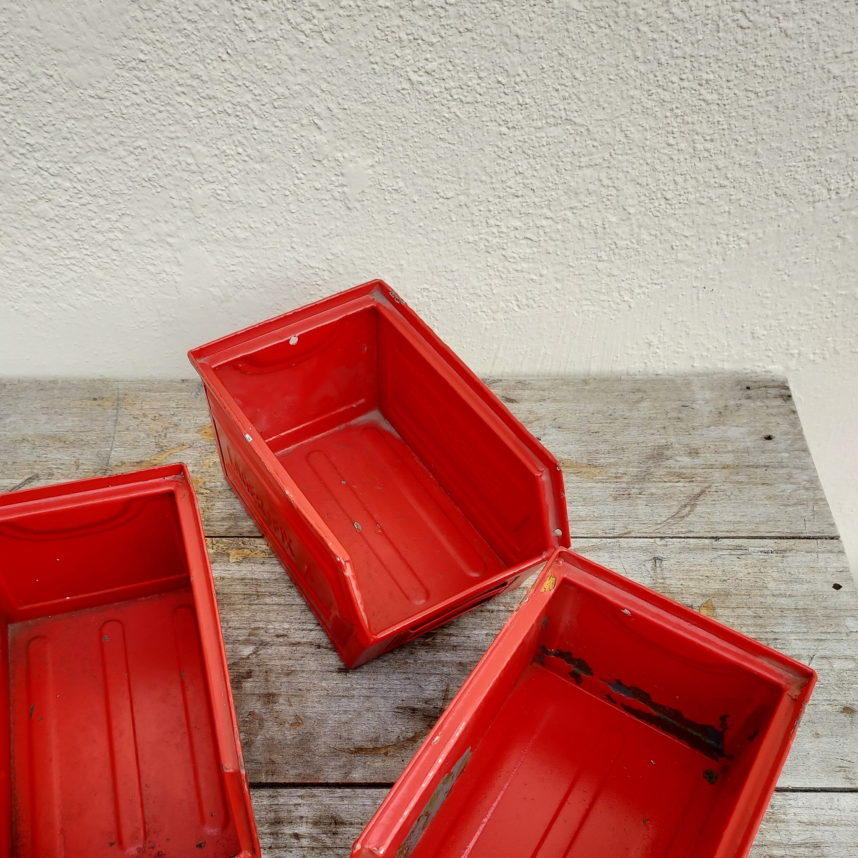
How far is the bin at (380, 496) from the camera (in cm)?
61.7
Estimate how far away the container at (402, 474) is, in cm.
61.7
